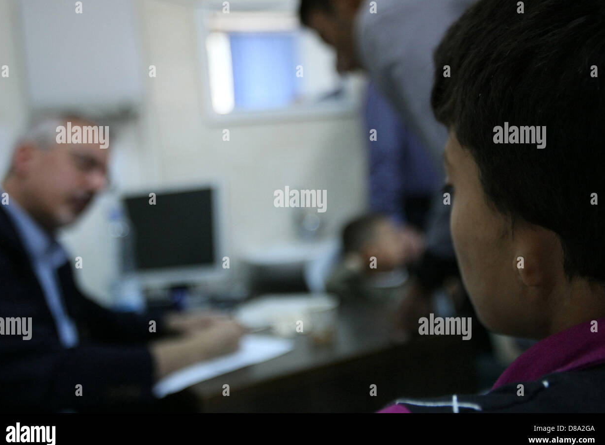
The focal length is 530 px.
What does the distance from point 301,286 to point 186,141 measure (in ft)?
3.37

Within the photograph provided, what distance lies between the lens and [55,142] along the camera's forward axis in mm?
1195

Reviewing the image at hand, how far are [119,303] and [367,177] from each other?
154 cm

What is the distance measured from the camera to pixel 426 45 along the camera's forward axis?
2.68ft

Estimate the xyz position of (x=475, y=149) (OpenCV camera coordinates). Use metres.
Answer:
(0.17, -0.07, 0.54)

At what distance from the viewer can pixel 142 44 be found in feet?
8.25

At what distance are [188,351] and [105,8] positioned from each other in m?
1.66

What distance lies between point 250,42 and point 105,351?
81.9 inches

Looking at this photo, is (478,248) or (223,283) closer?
(478,248)

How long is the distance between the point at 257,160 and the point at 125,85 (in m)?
0.79

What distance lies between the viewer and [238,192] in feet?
9.26

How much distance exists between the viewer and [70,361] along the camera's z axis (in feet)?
3.40

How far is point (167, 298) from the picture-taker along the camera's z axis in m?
2.06

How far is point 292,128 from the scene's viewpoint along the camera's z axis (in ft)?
9.67

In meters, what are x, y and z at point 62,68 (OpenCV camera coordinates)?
(-0.99, -0.63, 2.18)

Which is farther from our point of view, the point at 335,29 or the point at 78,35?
the point at 78,35

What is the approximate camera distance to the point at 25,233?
3.25 feet

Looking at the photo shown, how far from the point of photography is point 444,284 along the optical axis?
159 centimetres

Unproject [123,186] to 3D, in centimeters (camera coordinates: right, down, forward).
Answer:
(-85, -17, 253)

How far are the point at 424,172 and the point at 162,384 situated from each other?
65.0 inches

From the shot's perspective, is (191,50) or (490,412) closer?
(490,412)

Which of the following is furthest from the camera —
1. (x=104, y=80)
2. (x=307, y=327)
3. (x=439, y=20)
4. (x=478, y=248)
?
(x=104, y=80)

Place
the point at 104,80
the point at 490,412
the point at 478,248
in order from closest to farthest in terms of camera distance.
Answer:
1. the point at 490,412
2. the point at 478,248
3. the point at 104,80
